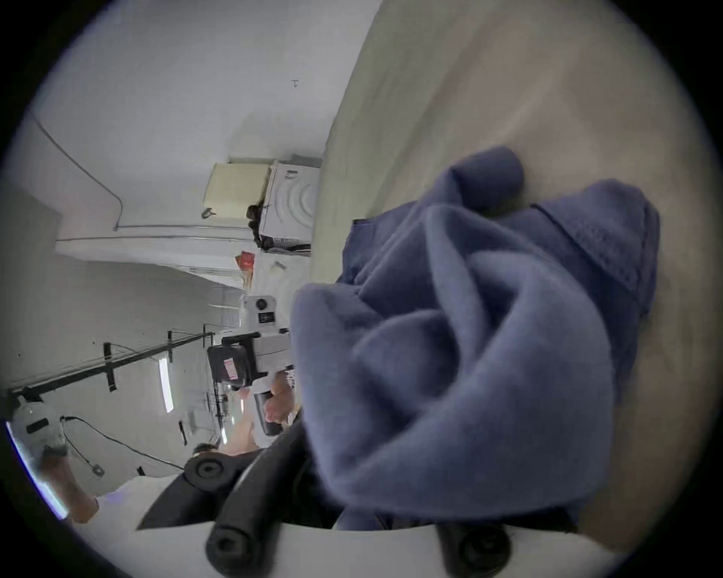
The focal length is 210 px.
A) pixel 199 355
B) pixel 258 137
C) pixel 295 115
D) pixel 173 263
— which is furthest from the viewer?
pixel 199 355

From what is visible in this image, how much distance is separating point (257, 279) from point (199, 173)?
1.298 m

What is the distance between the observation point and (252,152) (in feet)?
4.061

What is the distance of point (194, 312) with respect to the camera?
13.129 ft

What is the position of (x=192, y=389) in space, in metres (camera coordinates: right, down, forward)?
(-3.648, 2.161, 3.327)

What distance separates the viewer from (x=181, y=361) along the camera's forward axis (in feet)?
10.949

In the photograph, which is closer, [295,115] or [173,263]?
[295,115]

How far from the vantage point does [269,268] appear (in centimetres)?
117.0

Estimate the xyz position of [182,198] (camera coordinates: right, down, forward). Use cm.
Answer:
(-198.2, -100.2, 167.3)

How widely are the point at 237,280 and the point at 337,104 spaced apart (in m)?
2.801

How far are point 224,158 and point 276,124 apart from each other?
1.969ft

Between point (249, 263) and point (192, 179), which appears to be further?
point (192, 179)

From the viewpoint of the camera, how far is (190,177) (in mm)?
1368

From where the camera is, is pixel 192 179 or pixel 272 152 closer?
pixel 272 152

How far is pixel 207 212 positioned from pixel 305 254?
0.884 meters

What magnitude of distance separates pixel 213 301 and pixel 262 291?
418.5cm

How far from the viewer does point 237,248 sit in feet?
6.183

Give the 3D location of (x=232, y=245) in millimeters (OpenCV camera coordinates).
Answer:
(-1298, -438, 1870)

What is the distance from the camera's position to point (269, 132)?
1055 millimetres

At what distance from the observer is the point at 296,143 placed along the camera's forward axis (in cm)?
118.6

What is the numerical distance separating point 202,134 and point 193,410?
5.133m

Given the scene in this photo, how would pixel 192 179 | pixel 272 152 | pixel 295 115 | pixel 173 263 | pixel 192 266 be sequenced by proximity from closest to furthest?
1. pixel 295 115
2. pixel 272 152
3. pixel 192 179
4. pixel 173 263
5. pixel 192 266

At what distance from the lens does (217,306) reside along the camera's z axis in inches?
165.54
